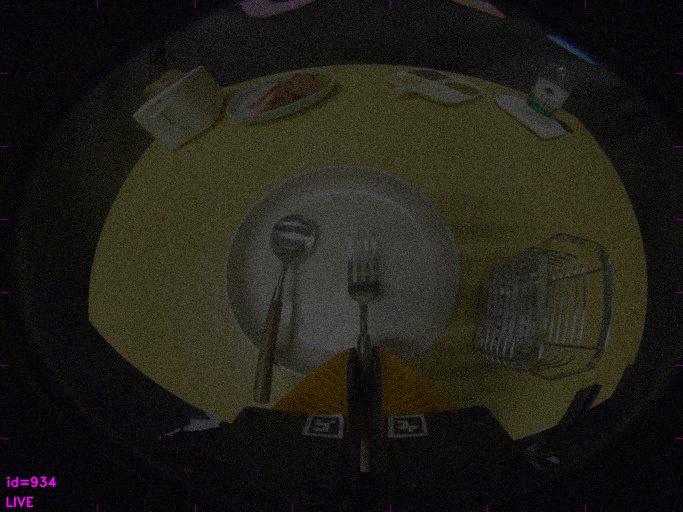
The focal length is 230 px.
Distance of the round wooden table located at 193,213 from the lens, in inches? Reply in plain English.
The picture puts the round wooden table located at 193,213 at a depth of 11.2 inches.
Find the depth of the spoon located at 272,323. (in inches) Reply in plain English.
The estimated depth of the spoon located at 272,323 from the camera is 7.1 inches.
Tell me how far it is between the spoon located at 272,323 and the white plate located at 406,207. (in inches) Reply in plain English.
The spoon located at 272,323 and the white plate located at 406,207 are 7.0 inches apart.
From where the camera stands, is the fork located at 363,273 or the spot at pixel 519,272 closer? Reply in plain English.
Of the fork located at 363,273 and the spot at pixel 519,272, the lower depth value goes to the spot at pixel 519,272.
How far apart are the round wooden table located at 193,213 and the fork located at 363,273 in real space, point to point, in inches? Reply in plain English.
The Euclidean distance from the round wooden table located at 193,213 to the fork located at 363,273 measures 10.5 inches.
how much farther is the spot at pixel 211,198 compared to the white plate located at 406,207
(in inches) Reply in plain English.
Subtracting the depth of the white plate located at 406,207 from that of the spot at pixel 211,198 gives 2.5 inches.
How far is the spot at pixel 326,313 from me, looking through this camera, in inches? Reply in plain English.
The distance from the camera to the spot at pixel 326,313 is 8.2 inches.
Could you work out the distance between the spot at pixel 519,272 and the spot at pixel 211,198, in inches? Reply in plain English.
A straight line from the spot at pixel 519,272 to the spot at pixel 211,198 would be 14.4 inches long.
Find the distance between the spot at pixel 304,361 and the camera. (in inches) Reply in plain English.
The distance between the lens and the spot at pixel 304,361 is 7.0 inches.
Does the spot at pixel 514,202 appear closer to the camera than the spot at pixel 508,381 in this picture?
nope
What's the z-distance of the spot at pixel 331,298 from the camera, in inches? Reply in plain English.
The spot at pixel 331,298 has a depth from the camera of 8.3 inches.
